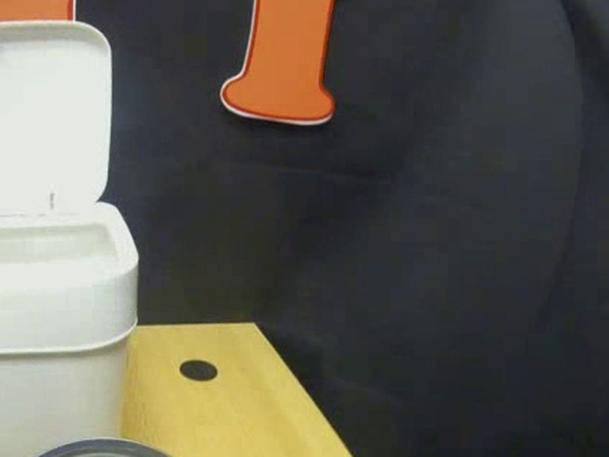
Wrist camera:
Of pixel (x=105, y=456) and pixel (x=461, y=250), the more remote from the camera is pixel (x=461, y=250).
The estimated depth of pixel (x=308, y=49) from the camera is 543 mm.
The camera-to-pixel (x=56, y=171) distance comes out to 341 mm.
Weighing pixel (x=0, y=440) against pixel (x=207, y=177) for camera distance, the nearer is pixel (x=0, y=440).
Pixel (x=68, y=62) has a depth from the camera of 313 mm.
